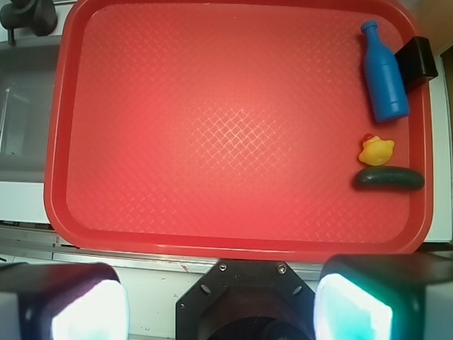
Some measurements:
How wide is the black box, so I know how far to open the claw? ~1.3 in
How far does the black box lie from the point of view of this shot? ~9.3 in
